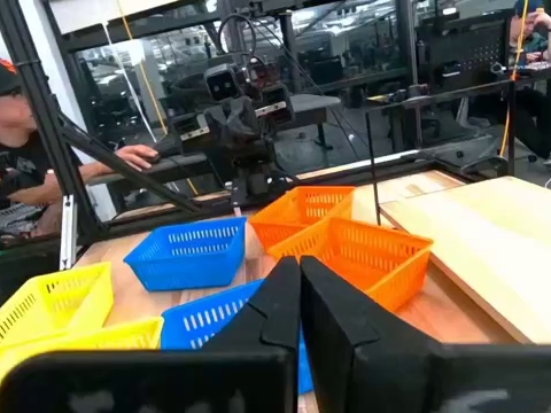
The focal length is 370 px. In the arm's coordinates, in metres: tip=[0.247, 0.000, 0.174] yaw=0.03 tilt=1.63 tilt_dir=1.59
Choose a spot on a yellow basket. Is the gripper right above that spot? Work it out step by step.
Yellow basket: pixel (134, 336)
Where the gripper would land: below the picture
Offset right in the picture ≈ -0.171 m
Offset up in the picture ≈ 0.211 m
Picture right, in the arm's axes = (cos(yaw), sin(yaw)) = (cos(0.03), sin(0.03)) = (1.000, 0.030)
Picture up, in the arm's axes = (-sin(yaw), cos(yaw)) = (-0.030, 1.000)
Move = offset right × picture right + offset up × picture up = -0.171 × (1.000, 0.030) + 0.211 × (-0.030, 1.000) = (-0.177, 0.206) m
Goal = tip + move = (0.247, 0.000) + (-0.177, 0.206) = (0.070, 0.206) m
Distance to move = √((-0.177)² + 0.206²) = 0.272 m
Lined up (within 0.02 m)? 0.272 ≥ 0.02, so no
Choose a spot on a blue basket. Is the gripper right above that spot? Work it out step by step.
Blue basket: pixel (187, 257)
Where the gripper would land: below the picture
Offset right in the picture ≈ -0.139 m
Offset up in the picture ≈ 0.342 m
Picture right, in the arm's axes = (cos(yaw), sin(yaw)) = (cos(0.03), sin(0.03)) = (1.000, 0.030)
Picture up, in the arm's axes = (-sin(yaw), cos(yaw)) = (-0.030, 1.000)
Move = offset right × picture right + offset up × picture up = -0.139 × (1.000, 0.030) + 0.342 × (-0.030, 1.000) = (-0.149, 0.338) m
Goal = tip + move = (0.247, 0.000) + (-0.149, 0.338) = (0.098, 0.338) m
Distance to move = √((-0.149)² + 0.338²) = 0.369 m
Lined up (within 0.02 m)? 0.369 ≥ 0.02, so no
